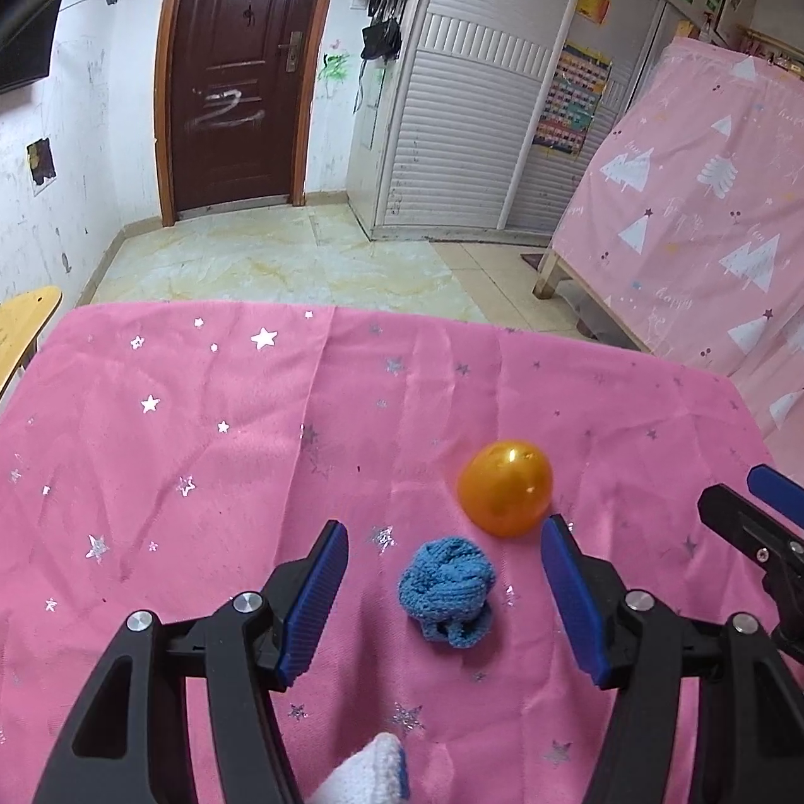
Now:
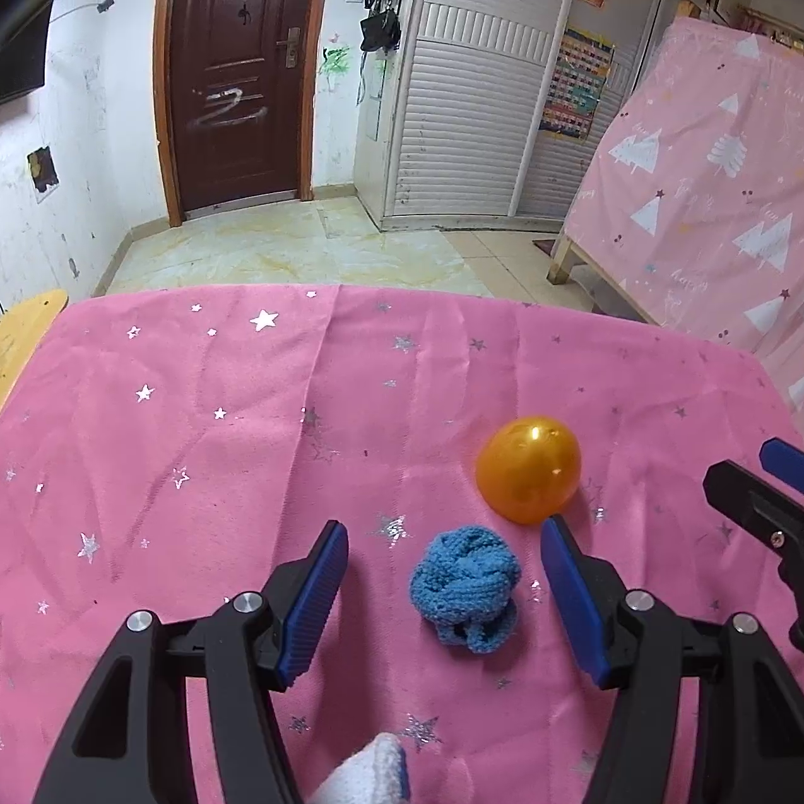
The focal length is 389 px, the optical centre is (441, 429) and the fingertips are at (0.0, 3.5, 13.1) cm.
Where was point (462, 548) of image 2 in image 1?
[444, 556]
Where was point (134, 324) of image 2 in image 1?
[137, 335]
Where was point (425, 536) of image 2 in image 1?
[411, 544]
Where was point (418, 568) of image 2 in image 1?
[405, 573]
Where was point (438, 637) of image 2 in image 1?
[423, 634]
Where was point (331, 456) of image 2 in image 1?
[327, 470]
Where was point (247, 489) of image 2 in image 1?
[251, 499]
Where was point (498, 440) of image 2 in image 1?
[479, 460]
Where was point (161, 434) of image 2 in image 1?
[168, 444]
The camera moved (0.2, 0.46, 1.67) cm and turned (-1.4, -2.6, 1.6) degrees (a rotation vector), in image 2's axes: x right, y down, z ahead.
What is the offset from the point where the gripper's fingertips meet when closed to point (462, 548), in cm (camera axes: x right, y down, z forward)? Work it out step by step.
Same point in image 1: (444, 556)
Lens distortion: small
With the camera's turn undone = (444, 556) rotated by (1.4, 2.6, -1.6) degrees = (465, 545)
Shift in x = 465 - 462 = 3 px, too small to triangulate
Depth by eye: about 11.2 cm
Right of the camera = (x - centre x) * depth / focal length = (462 - 441) * 11.2 / 389 = 0.6 cm
Down from the camera = (y - centre y) * depth / focal length = (548 - 429) * 11.2 / 389 = 3.4 cm
From the fingertips = (right, down, depth) - fingertips = (0.6, 3.4, 11.2) - (0.0, 3.5, 13.1) = (0.6, -0.1, -1.9) cm
If I closed now, would that point be between the fingertips? yes
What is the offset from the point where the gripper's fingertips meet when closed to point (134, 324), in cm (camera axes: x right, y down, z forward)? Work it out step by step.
Same point in image 1: (137, 335)
Lens distortion: too large to triangulate
Depth by eye: about 17.1 cm
Right of the camera: about -18.3 cm
Down from the camera: about -6.3 cm
From the fingertips = (right, down, depth) - fingertips = (-18.3, -6.3, 17.1) - (0.0, 3.5, 13.1) = (-18.3, -9.8, 4.0) cm
If I closed now, would that point be between the fingertips? no
